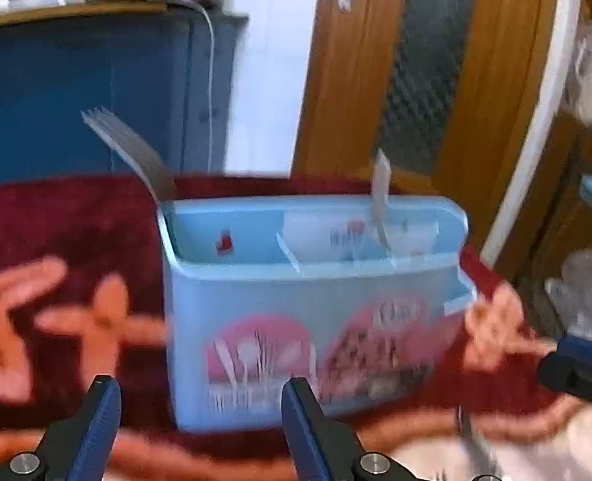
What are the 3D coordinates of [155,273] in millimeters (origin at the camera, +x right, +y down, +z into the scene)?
(-110, 25, 300)

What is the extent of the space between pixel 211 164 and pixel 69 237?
1267mm

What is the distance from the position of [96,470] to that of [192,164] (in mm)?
1376

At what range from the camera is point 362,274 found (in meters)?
0.17

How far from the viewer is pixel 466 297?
9.37 inches

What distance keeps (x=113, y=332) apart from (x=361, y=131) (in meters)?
1.32

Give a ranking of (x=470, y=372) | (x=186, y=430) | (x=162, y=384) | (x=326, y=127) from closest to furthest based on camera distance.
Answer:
(x=186, y=430) < (x=162, y=384) < (x=470, y=372) < (x=326, y=127)

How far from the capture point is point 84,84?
71.5cm

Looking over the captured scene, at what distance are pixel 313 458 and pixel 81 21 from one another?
0.85 metres

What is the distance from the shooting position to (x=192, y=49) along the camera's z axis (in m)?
1.10

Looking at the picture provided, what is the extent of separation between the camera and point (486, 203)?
1460 millimetres

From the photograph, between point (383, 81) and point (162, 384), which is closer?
point (162, 384)

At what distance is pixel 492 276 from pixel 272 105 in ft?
4.22

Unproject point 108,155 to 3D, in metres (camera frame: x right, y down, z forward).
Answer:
(-0.441, -0.214, 0.883)

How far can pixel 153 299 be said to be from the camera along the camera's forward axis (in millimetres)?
276

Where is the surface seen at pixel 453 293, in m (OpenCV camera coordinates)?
(0.104, 0.031, 0.248)

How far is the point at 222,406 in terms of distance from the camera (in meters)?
0.20

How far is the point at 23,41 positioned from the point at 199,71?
0.72 metres

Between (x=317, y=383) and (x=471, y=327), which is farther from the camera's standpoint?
(x=471, y=327)

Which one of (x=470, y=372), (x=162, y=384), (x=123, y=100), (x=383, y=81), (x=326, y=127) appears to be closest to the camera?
(x=162, y=384)

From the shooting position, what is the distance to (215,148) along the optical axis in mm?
1534

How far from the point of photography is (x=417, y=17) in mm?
1193

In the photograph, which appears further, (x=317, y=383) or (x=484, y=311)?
(x=484, y=311)
